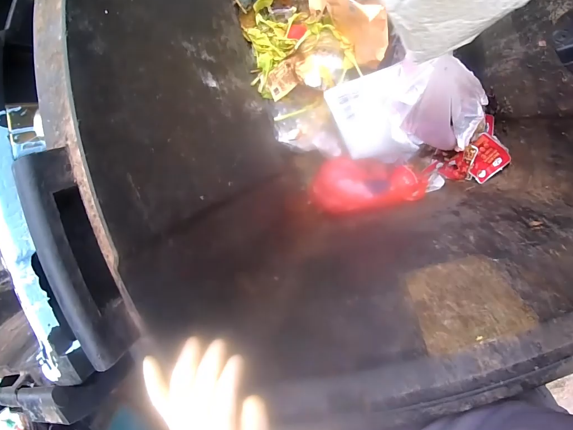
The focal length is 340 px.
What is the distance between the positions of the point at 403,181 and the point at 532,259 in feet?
1.840

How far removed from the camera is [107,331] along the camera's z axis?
0.259 m

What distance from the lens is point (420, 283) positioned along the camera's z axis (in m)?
0.441

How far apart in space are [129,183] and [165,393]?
8.05 inches

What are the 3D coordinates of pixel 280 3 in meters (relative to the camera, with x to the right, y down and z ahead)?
(-0.049, -0.576, 0.814)

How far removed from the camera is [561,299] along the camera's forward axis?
29.2cm

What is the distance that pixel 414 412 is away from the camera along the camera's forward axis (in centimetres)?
27.0

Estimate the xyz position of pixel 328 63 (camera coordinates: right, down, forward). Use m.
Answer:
(0.089, -0.391, 0.819)

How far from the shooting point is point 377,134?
0.801m

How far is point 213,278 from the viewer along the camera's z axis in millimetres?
442

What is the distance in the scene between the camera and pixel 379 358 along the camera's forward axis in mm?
330

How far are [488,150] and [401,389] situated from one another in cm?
77.9

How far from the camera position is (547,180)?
2.081ft

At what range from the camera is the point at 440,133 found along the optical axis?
76.3cm

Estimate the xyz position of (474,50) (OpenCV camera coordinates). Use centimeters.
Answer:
(49.2, -48.0, 77.8)

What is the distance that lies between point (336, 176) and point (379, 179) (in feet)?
0.401

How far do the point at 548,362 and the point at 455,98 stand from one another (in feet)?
1.871
